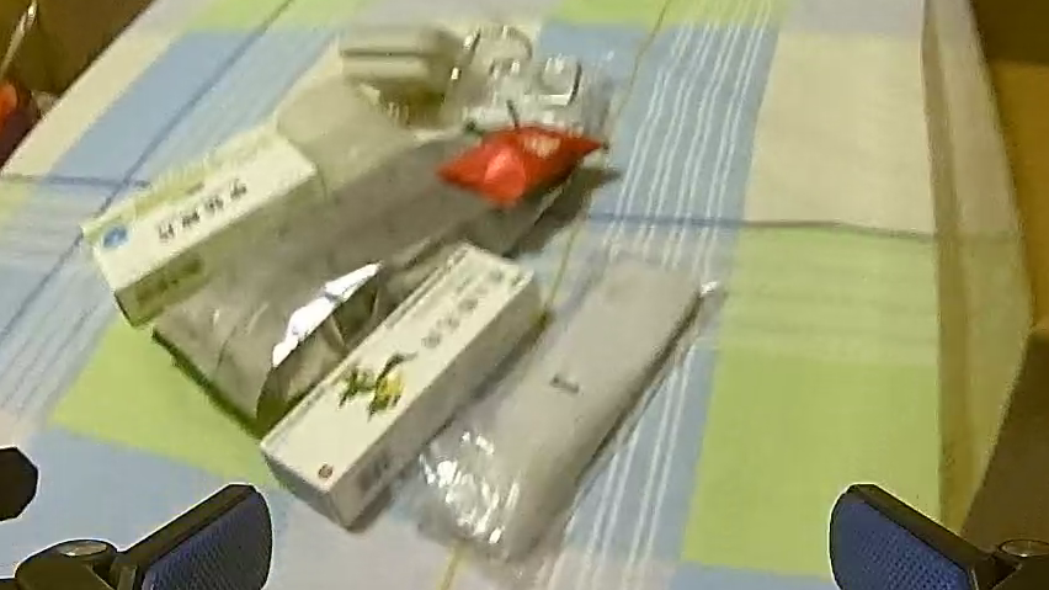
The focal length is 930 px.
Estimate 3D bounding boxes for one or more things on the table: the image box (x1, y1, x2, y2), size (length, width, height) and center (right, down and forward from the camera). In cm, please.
1. clear plastic wrapped package: [419, 257, 704, 568], [14.2, 4.9, 1.9], [1.7, 3.6, 34.0] cm
2. clear plastic wrapped package: [155, 139, 563, 431], [16.2, 7.5, 3.7], [-7.3, -1.0, 39.2] cm

